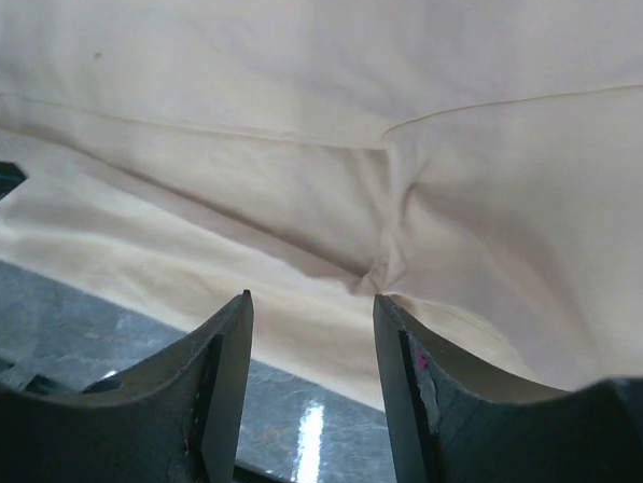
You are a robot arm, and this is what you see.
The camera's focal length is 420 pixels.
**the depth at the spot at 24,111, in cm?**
32.4 centimeters from the camera.

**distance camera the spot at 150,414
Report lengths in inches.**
Close to 2.2 inches.

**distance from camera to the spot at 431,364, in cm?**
It's roughly 8.5 centimeters from the lens.

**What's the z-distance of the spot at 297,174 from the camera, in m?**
Somewhere near 0.251 meters.

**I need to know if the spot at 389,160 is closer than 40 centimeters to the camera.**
Yes

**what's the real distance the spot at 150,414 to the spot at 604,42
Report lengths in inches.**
Roughly 9.0 inches in a straight line.

